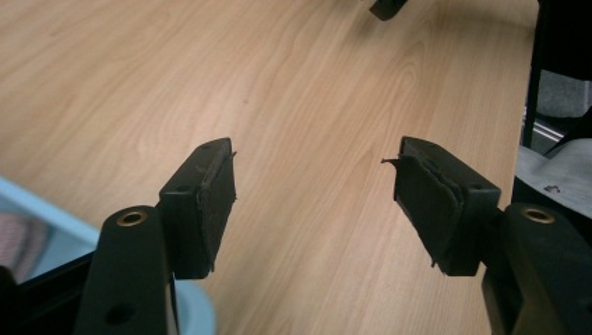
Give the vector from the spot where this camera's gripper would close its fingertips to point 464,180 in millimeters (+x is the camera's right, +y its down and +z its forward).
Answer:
(39, 8, -30)

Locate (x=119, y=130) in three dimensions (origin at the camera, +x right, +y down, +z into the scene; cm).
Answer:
(-13.6, -2.9, 23.2)

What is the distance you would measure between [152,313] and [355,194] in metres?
0.196

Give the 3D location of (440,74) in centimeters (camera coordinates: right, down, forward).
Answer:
(14.6, -9.4, 30.6)

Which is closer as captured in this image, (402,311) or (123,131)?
(402,311)

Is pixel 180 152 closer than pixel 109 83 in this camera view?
Yes

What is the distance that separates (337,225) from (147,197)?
0.445 feet

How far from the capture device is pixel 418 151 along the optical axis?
97mm

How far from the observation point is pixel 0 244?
18.4cm

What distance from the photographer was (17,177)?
0.680 ft

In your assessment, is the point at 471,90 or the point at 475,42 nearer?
the point at 471,90

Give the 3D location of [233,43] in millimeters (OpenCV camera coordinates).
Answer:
(-59, -118, 288)

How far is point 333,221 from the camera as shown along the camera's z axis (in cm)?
22.1

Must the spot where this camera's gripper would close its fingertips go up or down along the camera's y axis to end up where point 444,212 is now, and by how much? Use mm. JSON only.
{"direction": "down", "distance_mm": 17}

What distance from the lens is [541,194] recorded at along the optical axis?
25.9 centimetres

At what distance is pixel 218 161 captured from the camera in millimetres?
92

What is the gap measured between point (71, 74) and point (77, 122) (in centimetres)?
5.0

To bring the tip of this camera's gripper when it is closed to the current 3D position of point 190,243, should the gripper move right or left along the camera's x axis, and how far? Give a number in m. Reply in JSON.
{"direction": "left", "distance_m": 0.032}

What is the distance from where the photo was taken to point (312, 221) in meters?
0.218

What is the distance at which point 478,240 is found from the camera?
7.7 centimetres

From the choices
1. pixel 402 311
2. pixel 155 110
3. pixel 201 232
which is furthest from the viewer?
pixel 155 110

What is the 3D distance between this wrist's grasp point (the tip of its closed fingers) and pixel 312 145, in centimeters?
14.0

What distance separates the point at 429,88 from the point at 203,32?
0.739 feet

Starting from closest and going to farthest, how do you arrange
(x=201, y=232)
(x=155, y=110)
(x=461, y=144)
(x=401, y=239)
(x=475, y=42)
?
1. (x=201, y=232)
2. (x=401, y=239)
3. (x=155, y=110)
4. (x=461, y=144)
5. (x=475, y=42)

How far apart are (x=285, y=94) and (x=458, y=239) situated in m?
0.215

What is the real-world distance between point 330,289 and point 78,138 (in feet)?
0.699

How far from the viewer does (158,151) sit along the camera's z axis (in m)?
0.228
